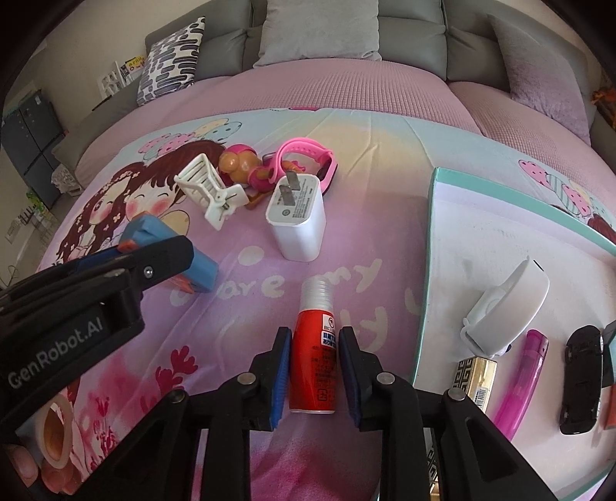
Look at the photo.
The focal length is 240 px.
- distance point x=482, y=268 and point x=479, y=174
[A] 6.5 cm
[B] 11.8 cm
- [B] 11.8 cm
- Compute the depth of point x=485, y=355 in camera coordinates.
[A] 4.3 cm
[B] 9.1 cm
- [B] 9.1 cm
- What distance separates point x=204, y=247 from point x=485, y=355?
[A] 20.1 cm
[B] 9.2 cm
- [A] 20.1 cm
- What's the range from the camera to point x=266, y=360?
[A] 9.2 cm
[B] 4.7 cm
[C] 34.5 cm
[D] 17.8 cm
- [A] 9.2 cm
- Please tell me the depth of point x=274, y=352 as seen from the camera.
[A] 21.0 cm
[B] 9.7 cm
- [B] 9.7 cm
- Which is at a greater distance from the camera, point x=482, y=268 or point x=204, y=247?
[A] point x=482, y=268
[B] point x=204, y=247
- [B] point x=204, y=247
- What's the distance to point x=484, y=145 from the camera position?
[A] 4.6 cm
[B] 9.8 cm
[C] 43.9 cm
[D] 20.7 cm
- [D] 20.7 cm
